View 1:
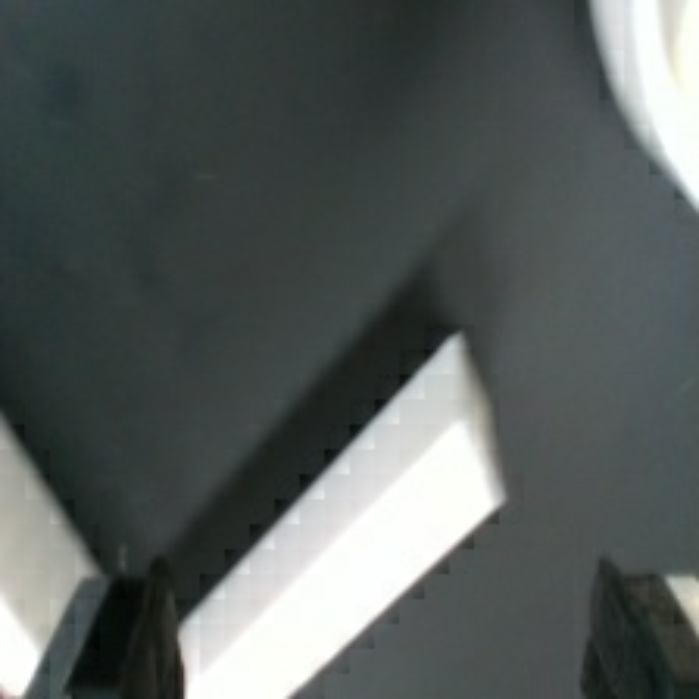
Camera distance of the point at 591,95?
around 14.2 centimeters

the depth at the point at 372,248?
around 15.8 centimeters

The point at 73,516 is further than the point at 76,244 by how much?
around 3.1 centimeters

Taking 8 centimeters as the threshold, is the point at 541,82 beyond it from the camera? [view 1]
yes

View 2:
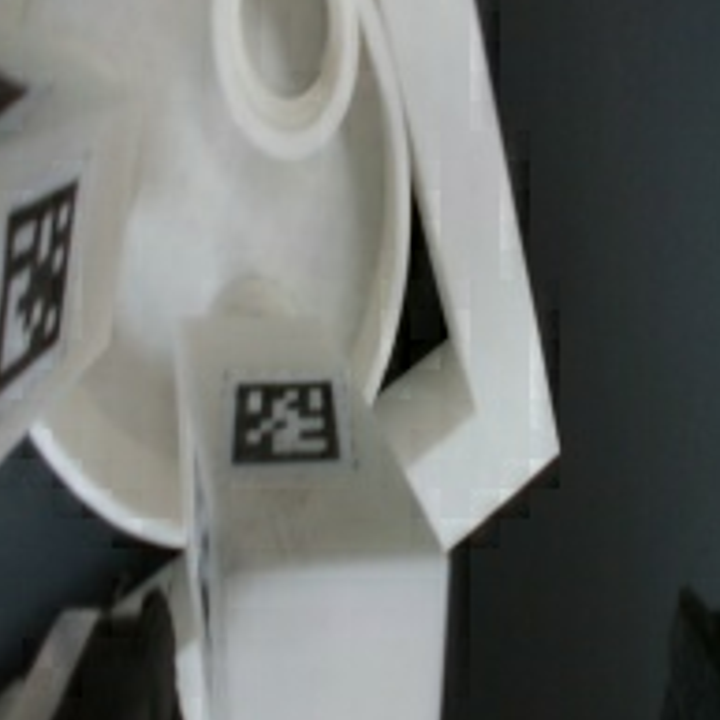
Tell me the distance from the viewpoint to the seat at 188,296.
around 16.5 centimeters

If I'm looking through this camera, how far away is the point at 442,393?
around 17.1 centimeters

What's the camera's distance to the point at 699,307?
around 19.4 centimeters

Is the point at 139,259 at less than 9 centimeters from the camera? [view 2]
no

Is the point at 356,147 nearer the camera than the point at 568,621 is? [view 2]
yes

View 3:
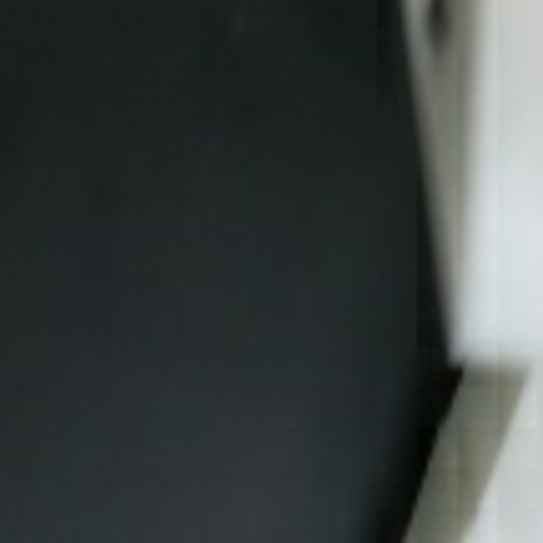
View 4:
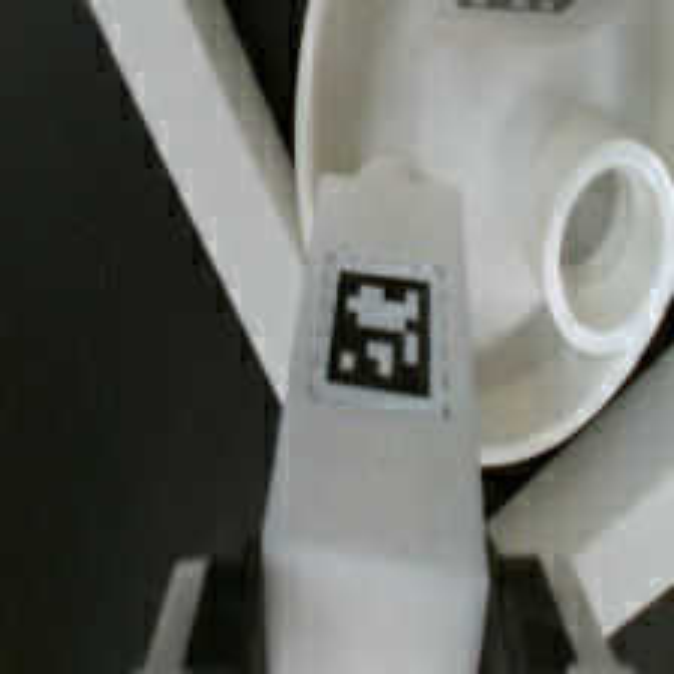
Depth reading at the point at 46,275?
around 17.1 centimeters

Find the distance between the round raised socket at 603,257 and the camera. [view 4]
around 14.5 centimeters

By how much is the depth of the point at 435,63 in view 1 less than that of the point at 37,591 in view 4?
6.0 centimeters

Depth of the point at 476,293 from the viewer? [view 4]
around 15.3 centimeters

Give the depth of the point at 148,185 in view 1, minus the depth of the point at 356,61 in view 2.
2.4 centimeters

